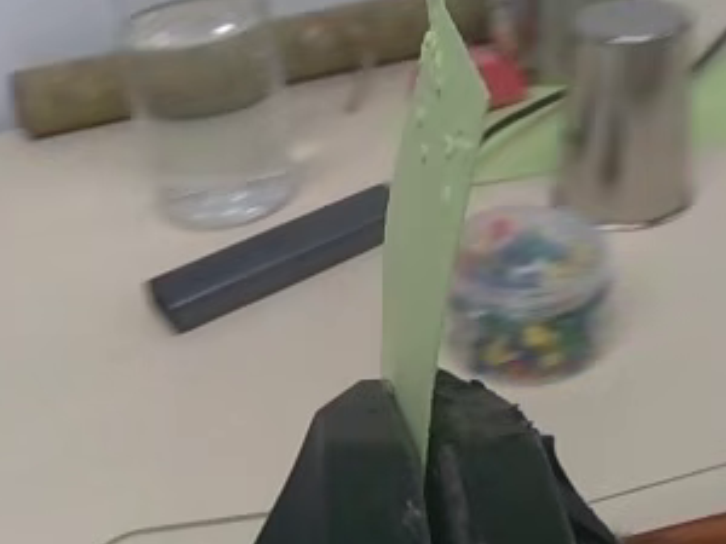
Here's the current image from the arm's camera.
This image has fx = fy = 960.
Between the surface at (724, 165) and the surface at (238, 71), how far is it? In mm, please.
230 mm
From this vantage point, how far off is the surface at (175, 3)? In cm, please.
42.2 cm
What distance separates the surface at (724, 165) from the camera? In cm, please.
45.2 cm
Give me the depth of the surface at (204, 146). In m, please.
0.454 m
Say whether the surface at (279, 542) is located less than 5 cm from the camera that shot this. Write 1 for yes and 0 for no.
0
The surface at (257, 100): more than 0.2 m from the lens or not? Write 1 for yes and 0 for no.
1
